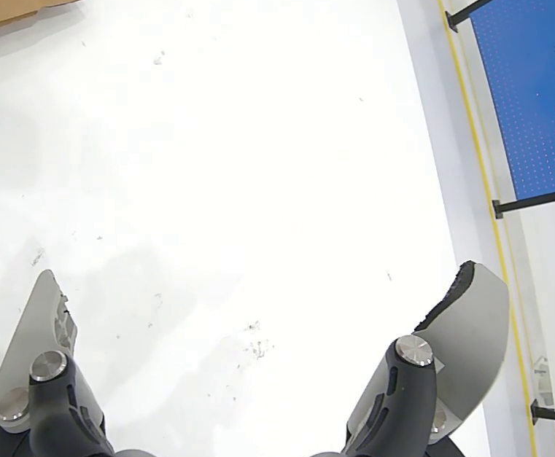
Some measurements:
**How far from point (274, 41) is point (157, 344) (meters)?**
0.255 metres

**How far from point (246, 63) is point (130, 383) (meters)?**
0.233 metres

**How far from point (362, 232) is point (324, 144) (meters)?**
0.084 metres

